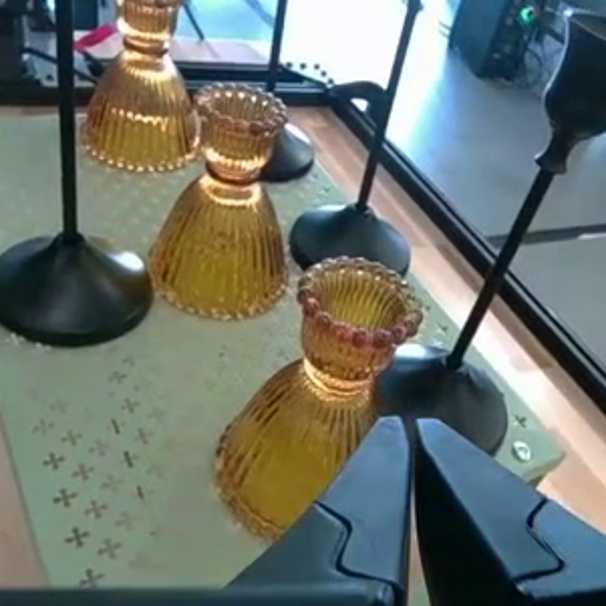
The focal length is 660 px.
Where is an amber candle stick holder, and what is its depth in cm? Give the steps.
Position in the image: (305, 423)
Endpoints: (249, 527), (380, 266)
Span in pixels = sqrt((380 - 249)^2 + (527 - 266)^2) = 292 px
True span: about 10.3 cm
Depth = focal length * true span / span in pixels = 660 * 10.3 / 292 = 23.3 cm
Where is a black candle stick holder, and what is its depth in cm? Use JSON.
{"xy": [433, 385], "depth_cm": 27.3}
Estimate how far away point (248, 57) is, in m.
0.870
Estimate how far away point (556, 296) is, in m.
2.185
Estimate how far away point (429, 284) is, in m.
0.603
